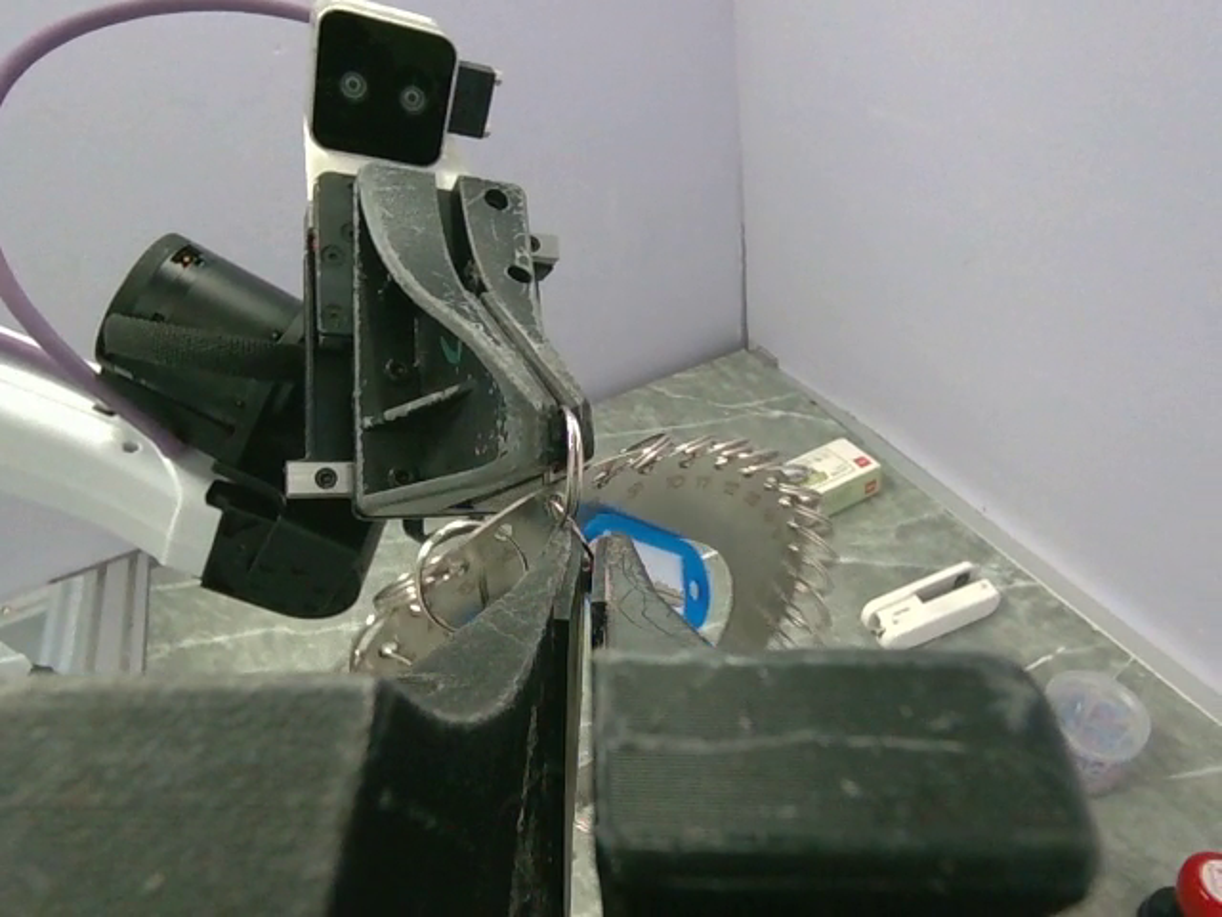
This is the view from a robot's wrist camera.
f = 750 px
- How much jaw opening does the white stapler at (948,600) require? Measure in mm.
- about 43 mm
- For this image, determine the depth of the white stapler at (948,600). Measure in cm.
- about 58.0 cm
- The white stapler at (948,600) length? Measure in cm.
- about 10.4 cm
